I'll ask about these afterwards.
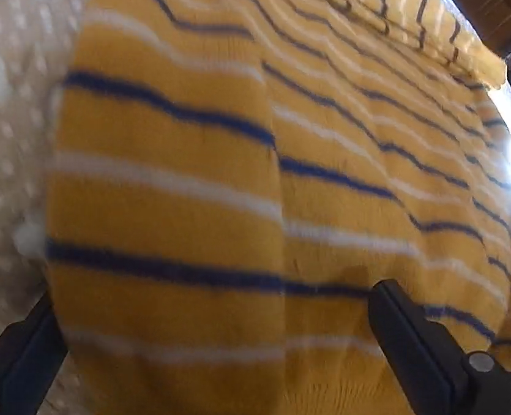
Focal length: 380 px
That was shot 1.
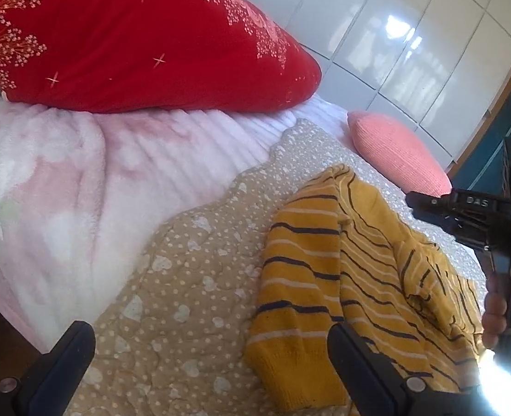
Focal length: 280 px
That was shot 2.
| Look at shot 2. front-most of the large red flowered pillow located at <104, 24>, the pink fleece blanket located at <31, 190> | the pink fleece blanket |
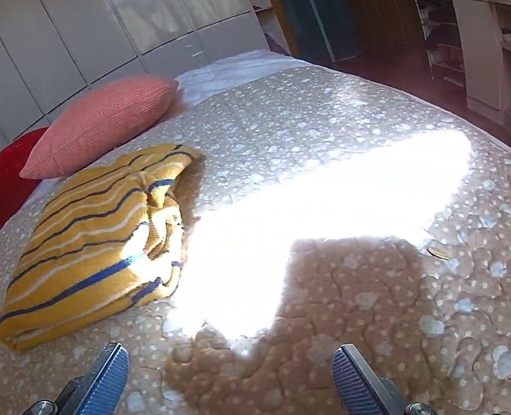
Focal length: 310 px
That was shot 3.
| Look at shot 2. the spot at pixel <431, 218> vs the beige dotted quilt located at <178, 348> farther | the spot at pixel <431, 218> |
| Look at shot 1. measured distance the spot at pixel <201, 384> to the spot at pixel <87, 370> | 2.9 centimetres |
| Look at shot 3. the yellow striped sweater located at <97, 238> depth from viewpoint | 21.4 centimetres |
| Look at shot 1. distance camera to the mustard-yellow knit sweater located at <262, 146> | 10.1 centimetres |
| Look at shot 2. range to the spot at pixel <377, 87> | 194.9 centimetres |
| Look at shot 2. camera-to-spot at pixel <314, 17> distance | 185.9 centimetres |
